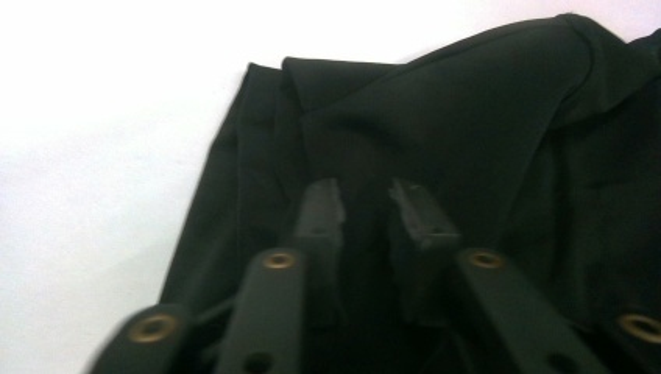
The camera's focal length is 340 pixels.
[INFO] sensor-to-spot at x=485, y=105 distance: 14.7 centimeters
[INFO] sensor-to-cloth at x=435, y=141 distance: 12.9 centimeters
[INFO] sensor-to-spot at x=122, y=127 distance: 11.9 centimeters
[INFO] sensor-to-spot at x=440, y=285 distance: 7.3 centimeters
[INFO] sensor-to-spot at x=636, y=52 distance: 17.8 centimeters
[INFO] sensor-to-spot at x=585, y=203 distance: 13.5 centimeters
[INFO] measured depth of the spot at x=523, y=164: 13.3 centimeters
